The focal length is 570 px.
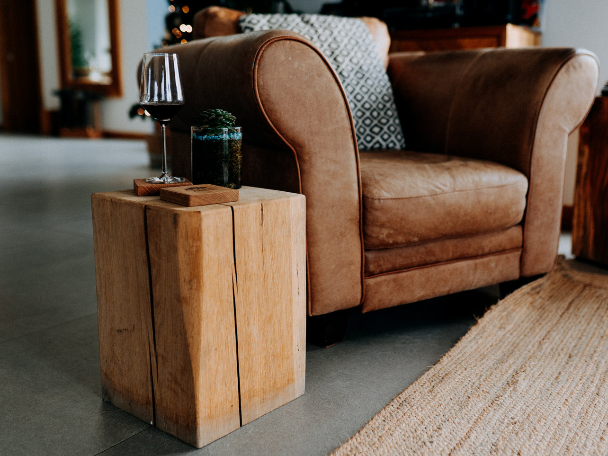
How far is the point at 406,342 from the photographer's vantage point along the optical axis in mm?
1424

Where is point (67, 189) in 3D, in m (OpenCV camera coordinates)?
(-1.46, -0.24, 3.53)

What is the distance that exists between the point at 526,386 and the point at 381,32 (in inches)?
55.2

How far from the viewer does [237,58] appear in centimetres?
115

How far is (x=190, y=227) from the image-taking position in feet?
3.00

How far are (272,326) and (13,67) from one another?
8.75 metres

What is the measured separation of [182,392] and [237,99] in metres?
0.59

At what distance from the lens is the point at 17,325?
1.51 metres

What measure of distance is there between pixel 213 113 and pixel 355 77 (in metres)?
0.82

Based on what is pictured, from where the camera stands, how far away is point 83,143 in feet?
22.5

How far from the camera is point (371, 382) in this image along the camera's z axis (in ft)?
3.98

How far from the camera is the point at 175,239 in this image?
921 millimetres

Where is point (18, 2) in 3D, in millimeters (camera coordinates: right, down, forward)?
(-4031, -3194, 8122)

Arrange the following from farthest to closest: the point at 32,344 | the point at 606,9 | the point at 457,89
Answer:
the point at 606,9 → the point at 457,89 → the point at 32,344

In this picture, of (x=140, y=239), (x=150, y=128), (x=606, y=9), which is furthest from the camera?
(x=150, y=128)

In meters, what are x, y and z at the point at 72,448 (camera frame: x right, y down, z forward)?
(-0.40, 0.38, 0.98)

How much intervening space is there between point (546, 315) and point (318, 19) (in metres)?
1.15

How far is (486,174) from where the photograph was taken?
4.81 ft

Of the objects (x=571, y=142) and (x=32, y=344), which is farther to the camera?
(x=571, y=142)

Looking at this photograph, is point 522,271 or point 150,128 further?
point 150,128

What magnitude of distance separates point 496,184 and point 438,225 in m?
0.22

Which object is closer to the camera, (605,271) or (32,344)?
(32,344)

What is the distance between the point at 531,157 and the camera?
156 cm
